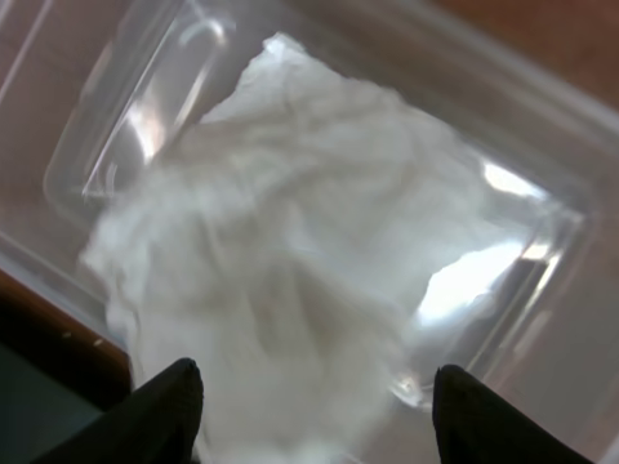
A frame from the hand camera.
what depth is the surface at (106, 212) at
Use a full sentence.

Seen from the camera, the surface at (106, 212) lies at a depth of 0.290 metres.

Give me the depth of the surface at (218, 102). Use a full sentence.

Measured from the camera, the surface at (218, 102) is 0.277 metres away.

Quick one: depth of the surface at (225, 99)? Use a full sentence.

The camera sees the surface at (225, 99) at a depth of 0.274 metres.

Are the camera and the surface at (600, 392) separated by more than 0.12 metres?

Yes.

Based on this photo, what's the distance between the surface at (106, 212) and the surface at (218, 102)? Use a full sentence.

As the crow flies, the surface at (106, 212) to the surface at (218, 102) is 0.107 metres.

